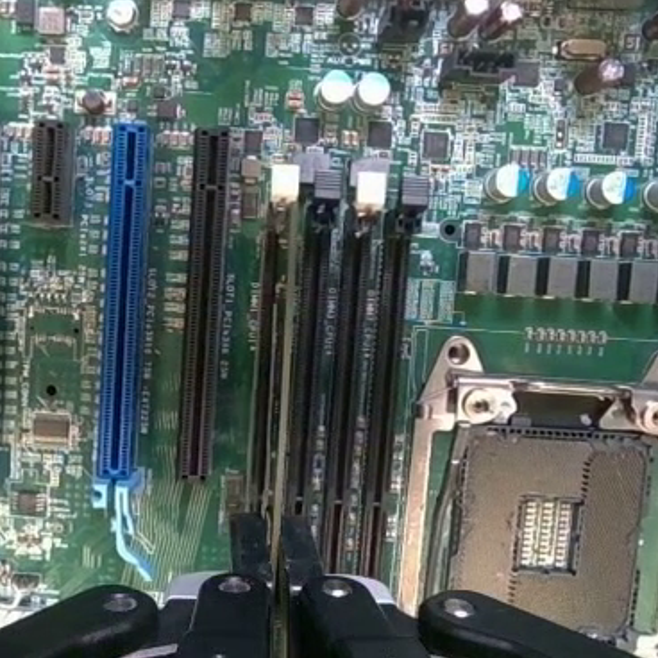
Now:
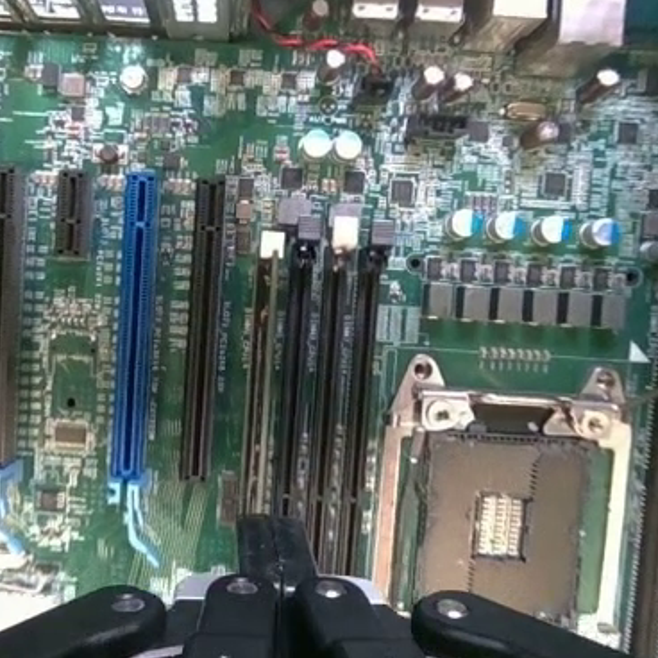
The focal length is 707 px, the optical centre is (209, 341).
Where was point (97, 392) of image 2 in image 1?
[81, 379]
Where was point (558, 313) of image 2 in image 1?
[619, 288]
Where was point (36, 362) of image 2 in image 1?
[11, 344]
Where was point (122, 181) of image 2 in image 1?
[109, 134]
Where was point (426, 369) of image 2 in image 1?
[462, 352]
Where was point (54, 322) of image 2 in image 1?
[31, 298]
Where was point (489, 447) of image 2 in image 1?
[534, 443]
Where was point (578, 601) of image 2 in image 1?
[636, 621]
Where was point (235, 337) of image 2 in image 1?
[240, 315]
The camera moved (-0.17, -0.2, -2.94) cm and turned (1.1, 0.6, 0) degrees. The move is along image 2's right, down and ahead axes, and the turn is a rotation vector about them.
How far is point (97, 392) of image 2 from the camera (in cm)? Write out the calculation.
In image 1: (81, 379)
Lens distortion: small
Corrected for the turn = (81, 379) rotated by (-1.1, -0.6, 0) degrees = (73, 393)
Disparity in x = 73 - 97 = -24 px
Pixels from centre = 73 - 209 = -136 px
Depth = (focal length * move right - pixels from centre * move ahead) / disparity = (707 * (-0.17) - (-136) * (-2.94)) / (-24) = (-120.19 - 399.84) / (-24) = -520.03 / (-24) = 21.7 cm
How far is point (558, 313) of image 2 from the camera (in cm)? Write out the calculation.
In image 1: (619, 288)
Lens distortion: small
Corrected for the turn = (619, 288) rotated by (-1.1, -0.6, 0) degrees = (609, 302)
Disparity in x = 609 - 558 = 51 px
Pixels from centre = 609 - 209 = 400 px
Depth = (focal length * move right - pixels from centre * move ahead) / disparity = (707 * (-0.17) - 400 * (-2.94)) / 51 = (-120.19 - (-1176)) / 51 = 1055.81 / 51 = 20.7 cm
